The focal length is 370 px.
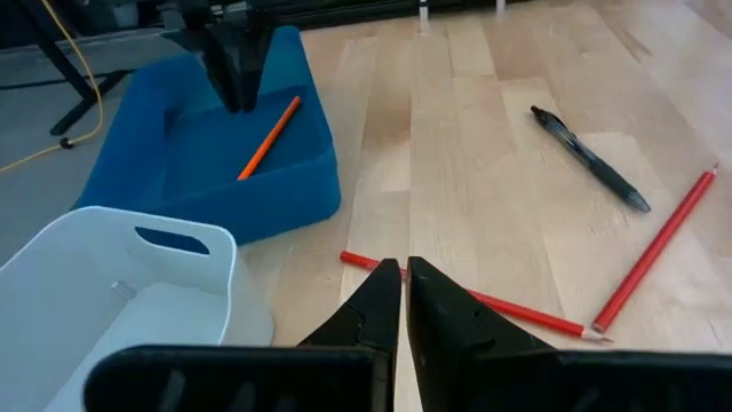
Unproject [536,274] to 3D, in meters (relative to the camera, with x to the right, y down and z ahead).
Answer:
(0.110, 0.042, 0.242)

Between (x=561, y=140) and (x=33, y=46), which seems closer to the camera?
(x=561, y=140)

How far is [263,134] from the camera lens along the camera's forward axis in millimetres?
397

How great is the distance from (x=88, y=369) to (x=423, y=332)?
0.269 m

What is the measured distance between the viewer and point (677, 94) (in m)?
0.338

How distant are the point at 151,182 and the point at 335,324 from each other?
36.1cm

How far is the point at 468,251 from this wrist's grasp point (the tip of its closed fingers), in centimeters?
16.4

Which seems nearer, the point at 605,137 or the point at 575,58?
the point at 605,137

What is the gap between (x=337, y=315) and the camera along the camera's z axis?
0.069m

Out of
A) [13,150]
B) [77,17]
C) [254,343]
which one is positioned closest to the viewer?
[254,343]

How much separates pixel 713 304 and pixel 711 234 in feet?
0.183

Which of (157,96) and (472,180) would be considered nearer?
(472,180)

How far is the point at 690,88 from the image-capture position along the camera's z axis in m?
0.341

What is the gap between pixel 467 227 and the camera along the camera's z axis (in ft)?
0.905

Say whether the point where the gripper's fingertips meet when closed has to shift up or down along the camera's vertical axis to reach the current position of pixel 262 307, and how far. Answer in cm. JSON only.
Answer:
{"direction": "down", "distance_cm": 4.1}

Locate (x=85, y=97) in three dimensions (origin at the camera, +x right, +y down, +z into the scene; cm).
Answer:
(-184.8, -72.8, 238.2)

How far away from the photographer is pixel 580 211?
269 millimetres

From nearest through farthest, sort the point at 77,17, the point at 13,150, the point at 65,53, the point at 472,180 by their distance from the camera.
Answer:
the point at 472,180 → the point at 13,150 → the point at 65,53 → the point at 77,17

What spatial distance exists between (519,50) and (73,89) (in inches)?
126.01

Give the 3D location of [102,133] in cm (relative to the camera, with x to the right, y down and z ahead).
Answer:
(-156.0, -44.7, 214.2)

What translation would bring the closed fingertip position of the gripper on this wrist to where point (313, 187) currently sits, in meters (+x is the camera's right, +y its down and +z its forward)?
(-0.051, -0.036, 0.163)

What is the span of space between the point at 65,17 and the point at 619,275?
157.23 inches

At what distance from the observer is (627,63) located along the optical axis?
0.383 meters

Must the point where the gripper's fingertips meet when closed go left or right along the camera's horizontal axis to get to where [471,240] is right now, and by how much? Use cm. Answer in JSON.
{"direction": "right", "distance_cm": 6.4}

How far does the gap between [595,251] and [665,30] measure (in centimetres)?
33.8

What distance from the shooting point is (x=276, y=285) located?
0.881ft

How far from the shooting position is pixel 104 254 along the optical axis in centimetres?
25.1
